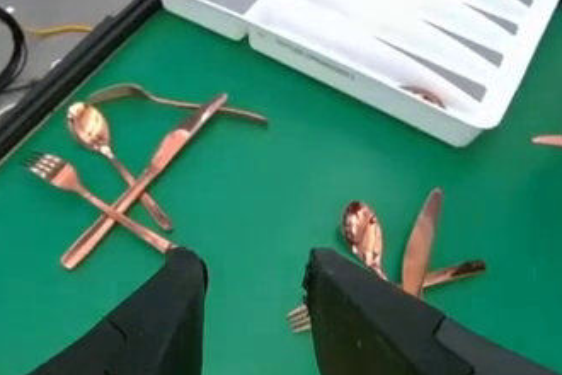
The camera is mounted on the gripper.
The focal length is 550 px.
Q1. In this image, how far are the gripper's fingertips from the knife at pixel (x=177, y=137)?
A1. 0.423 m

Q2. From the tips of the fingers, how far is it to the spoon at pixel (x=87, y=125)?
A2. 0.438 m

Q3. For alignment with the fork at pixel (x=50, y=167), would you move the gripper left or right?
A3. Left

Q4. Checking: how far is the fork at pixel (x=50, y=167) from my camera right now?
A4. 0.491 m

